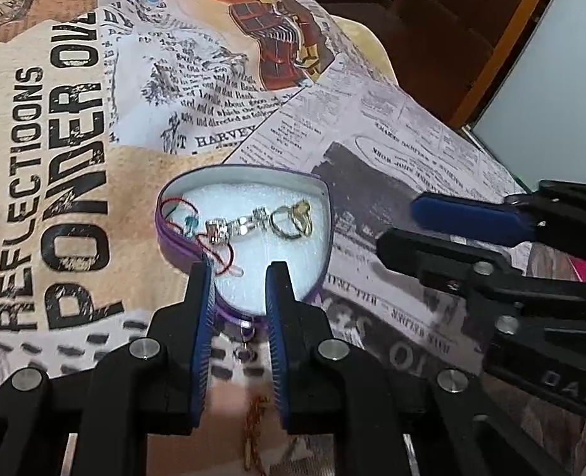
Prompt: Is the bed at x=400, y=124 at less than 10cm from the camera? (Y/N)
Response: N.

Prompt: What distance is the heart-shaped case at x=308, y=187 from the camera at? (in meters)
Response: 0.23m.

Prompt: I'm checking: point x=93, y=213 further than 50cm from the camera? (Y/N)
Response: N.

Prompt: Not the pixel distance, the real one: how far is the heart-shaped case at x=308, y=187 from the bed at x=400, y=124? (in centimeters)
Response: 15cm.

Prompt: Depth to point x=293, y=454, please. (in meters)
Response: 0.17m.

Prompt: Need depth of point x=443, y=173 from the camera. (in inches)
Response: 12in.

